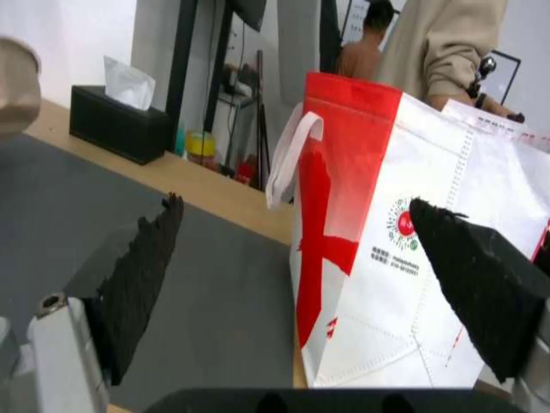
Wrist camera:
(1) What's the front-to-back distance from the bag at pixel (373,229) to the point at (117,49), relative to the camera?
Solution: roughly 510 mm
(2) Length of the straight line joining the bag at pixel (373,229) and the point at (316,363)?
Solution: roughly 154 mm
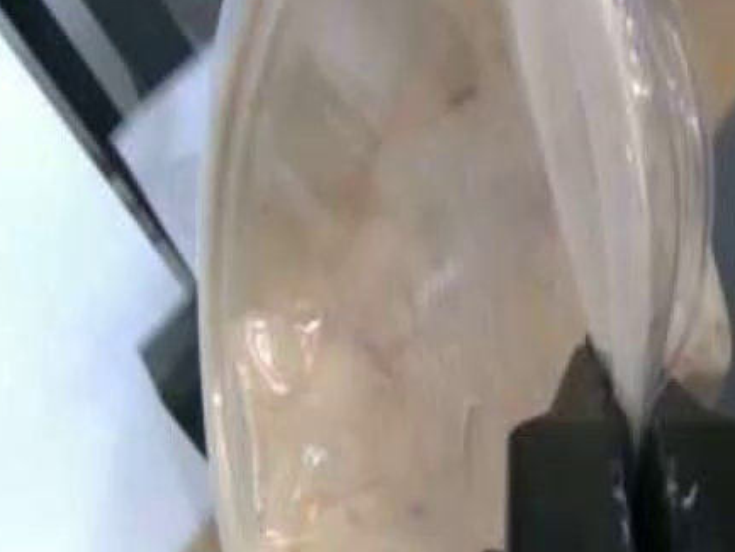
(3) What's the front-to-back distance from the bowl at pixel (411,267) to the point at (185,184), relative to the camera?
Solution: roughly 252 mm
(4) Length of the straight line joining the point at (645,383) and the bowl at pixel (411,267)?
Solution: roughly 86 mm
